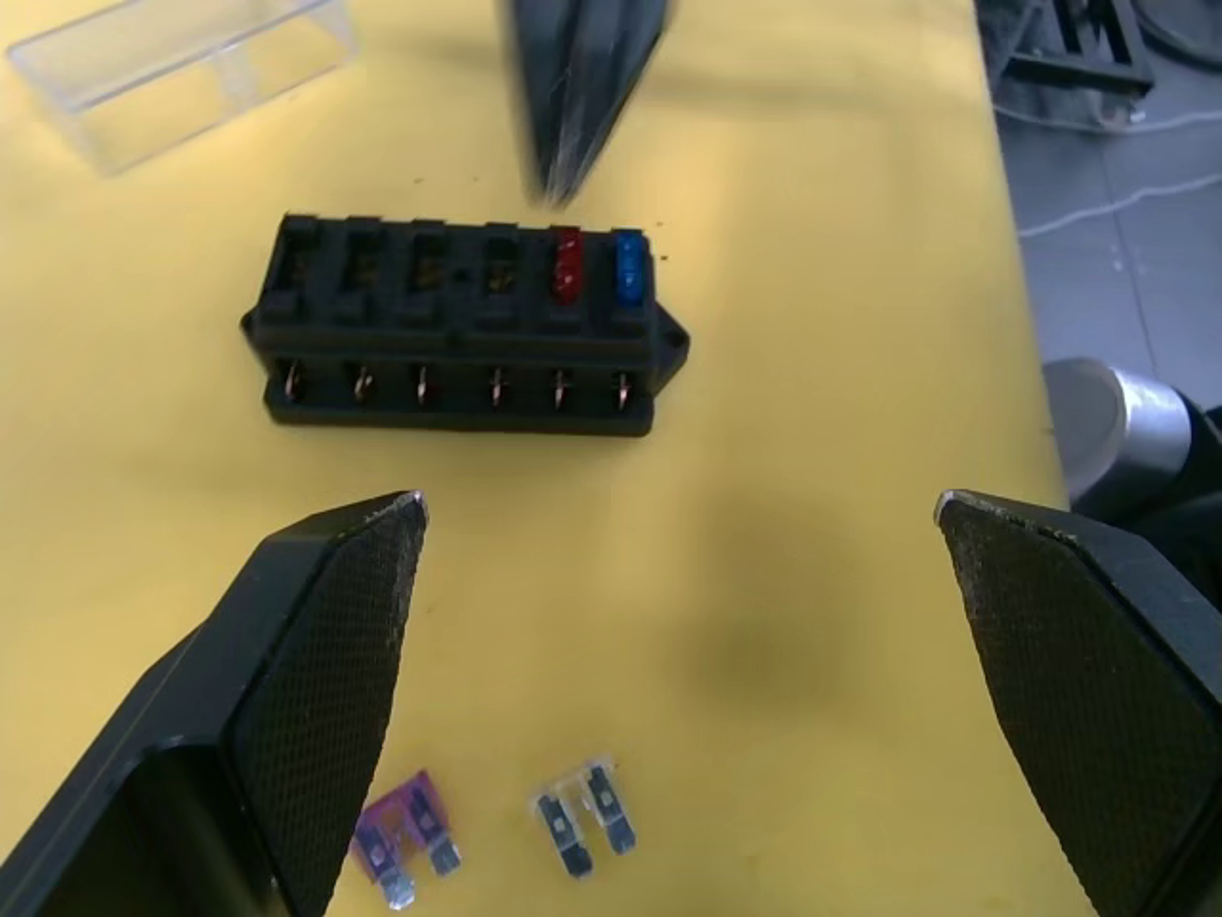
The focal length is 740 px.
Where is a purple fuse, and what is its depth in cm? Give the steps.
Pixel: (419, 828)
Edges: (365, 868), (445, 819)
Apparent size = √((445 − 365)² + (868 − 819)²) = 94 px
Real size ≈ 1.7 cm
Distance from the camera = focal length × real size / apparent size = 740 × 1.7 / 94 = 13.4 cm
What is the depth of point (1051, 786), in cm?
7.5
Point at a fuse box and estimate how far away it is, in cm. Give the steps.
Pixel: (468, 329)
Edges: (461, 428), (468, 226)
Apparent size = √((468 − 461)² + (428 − 226)²) = 202 px
Real size ≈ 4.8 cm
Distance from the camera = focal length × real size / apparent size = 740 × 4.8 / 202 = 17.6 cm
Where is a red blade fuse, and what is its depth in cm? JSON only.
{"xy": [566, 268], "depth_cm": 16.9}
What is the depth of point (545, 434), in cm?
18.6
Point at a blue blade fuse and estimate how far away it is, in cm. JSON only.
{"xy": [627, 268], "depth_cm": 17.0}
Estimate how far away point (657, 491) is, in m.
0.179
